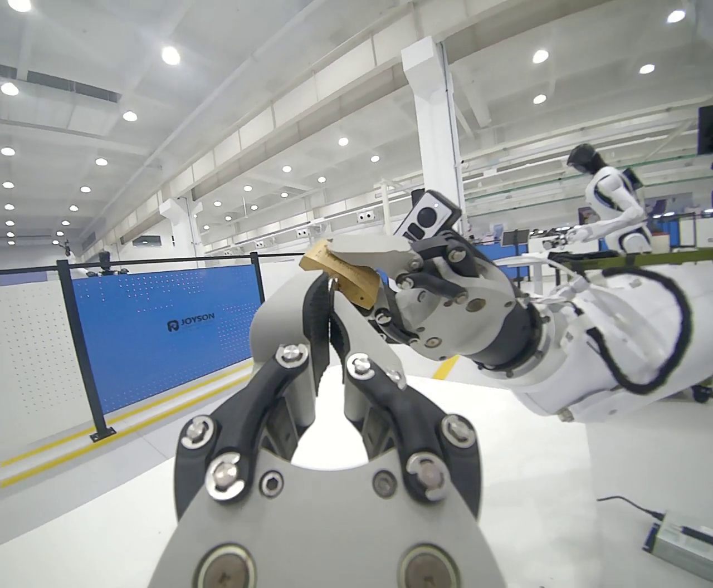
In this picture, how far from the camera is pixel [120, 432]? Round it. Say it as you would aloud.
one hundred sixty-five centimetres

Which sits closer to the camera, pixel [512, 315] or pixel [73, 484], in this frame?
pixel [512, 315]

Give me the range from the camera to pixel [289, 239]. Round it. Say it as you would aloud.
six hundred sixty-seven centimetres

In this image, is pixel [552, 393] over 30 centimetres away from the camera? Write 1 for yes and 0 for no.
0

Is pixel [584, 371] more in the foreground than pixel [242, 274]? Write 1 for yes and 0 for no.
1

